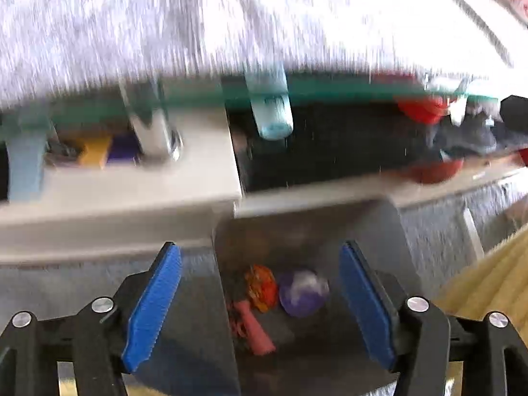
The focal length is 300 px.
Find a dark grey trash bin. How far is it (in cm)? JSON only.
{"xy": [363, 372], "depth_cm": 21.2}
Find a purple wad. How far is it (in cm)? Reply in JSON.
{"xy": [303, 292], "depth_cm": 24.3}
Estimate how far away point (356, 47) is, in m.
0.158
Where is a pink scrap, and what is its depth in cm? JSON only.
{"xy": [252, 331], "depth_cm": 22.2}
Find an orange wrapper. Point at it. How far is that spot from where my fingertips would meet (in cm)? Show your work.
Where the fingertips would meet: pixel (261, 248), depth ≈ 13.1 cm
Orange wrapper: pixel (262, 287), depth ≈ 24.0 cm
Forward = object depth - fingertip depth = 24.0 - 13.1 = 10.9 cm
Right of the fingertips ≈ 0.0 cm
Down from the fingertips ≈ 6.5 cm
Total distance = √(forward² + right² + down²) = √(10.9² + 0.0² + 6.5²) = 12.7 cm
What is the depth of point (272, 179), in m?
0.307
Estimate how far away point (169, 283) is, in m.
0.094
